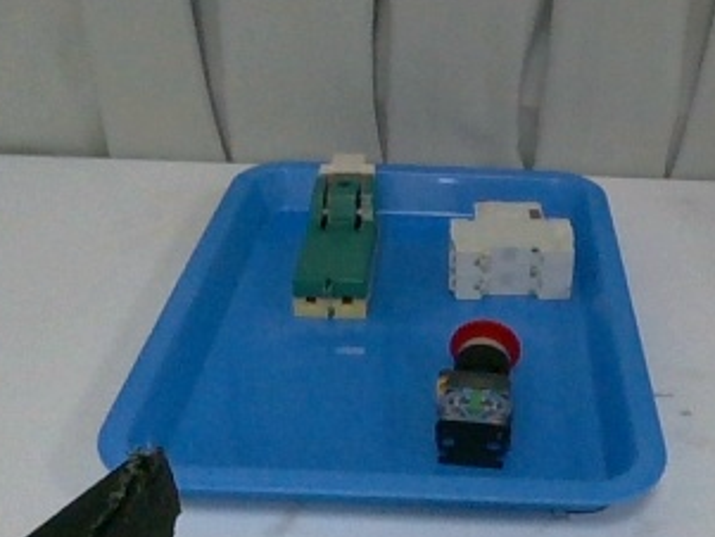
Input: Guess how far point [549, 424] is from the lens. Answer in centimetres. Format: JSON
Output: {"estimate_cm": 48.7}
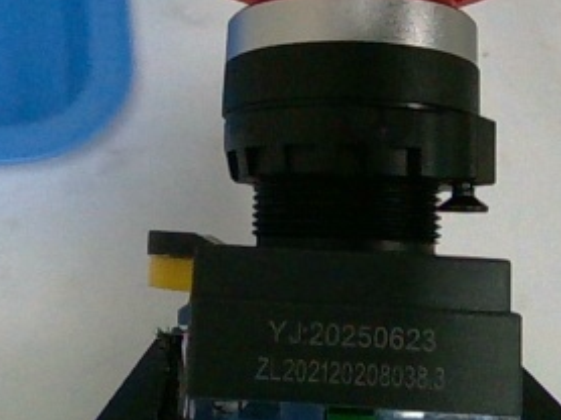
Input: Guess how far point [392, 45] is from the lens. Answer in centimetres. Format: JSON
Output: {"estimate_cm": 7.7}
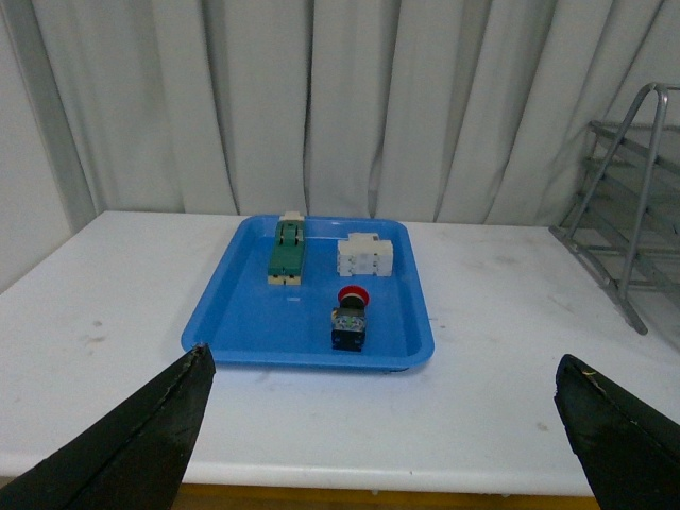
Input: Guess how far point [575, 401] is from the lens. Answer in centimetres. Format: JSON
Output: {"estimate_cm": 9.2}
